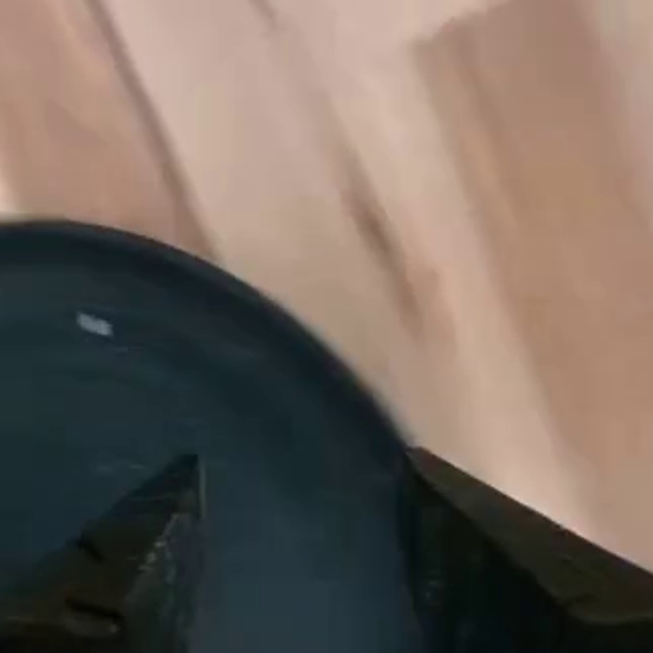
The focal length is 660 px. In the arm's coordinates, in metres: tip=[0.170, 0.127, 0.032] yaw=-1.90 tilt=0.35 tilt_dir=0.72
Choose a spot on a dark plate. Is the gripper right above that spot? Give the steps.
Dark plate: pixel (45, 355)
Going straight down, the gripper lands at: (340, 422)
Offset right in the picture ≈ -0.069 m
Offset up in the picture ≈ 0.012 m
Picture right, in the arm's axes = (cos(yaw), sin(yaw)) = (cos(-1.90), sin(-1.90)) = (-0.323, -0.946)
Picture up, in the arm's axes = (-sin(yaw), cos(yaw)) = (0.946, -0.323)
Move = offset right · picture right + offset up · picture up = -0.069 · (-0.323, -0.946) + 0.012 · (0.946, -0.323) = (0.034, 0.061) m
Goal = tip + move = (0.170, 0.127) + (0.034, 0.061) = (0.204, 0.188) m
Length of the move = √(0.034² + 0.061²) = 0.070 m
Lined up (within 0.02 m)? 0.070 ≥ 0.02, so no
